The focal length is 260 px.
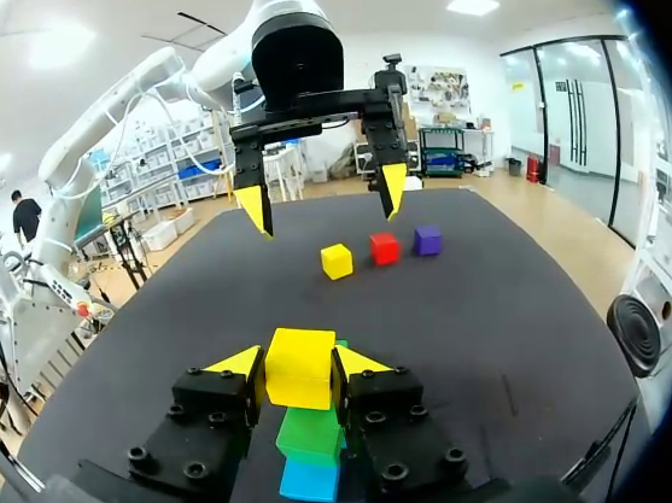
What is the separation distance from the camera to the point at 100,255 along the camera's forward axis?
2.672 metres

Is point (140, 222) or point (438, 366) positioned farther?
point (140, 222)

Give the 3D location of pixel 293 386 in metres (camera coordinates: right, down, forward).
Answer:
(-0.017, 0.059, 0.099)

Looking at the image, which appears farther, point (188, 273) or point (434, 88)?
point (434, 88)

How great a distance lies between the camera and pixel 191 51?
252.8 cm

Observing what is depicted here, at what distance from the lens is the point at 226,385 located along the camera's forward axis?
6.4 centimetres

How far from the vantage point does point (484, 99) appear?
346.9cm

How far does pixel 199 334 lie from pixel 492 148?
204.59 inches

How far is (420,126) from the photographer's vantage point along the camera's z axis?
3772mm

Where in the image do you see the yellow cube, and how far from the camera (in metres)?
(301,367), 0.101 metres

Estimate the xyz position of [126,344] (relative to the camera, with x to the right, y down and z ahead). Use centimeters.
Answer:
(-26.4, 12.0, 22.7)

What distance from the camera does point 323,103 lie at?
7.23 inches

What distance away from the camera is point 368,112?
18.3 centimetres

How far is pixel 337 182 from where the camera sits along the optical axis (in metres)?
3.840

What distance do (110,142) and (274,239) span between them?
5314 millimetres

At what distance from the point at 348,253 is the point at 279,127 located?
0.175 m

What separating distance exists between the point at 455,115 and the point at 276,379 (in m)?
4.928

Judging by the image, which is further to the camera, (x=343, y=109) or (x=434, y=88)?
(x=434, y=88)
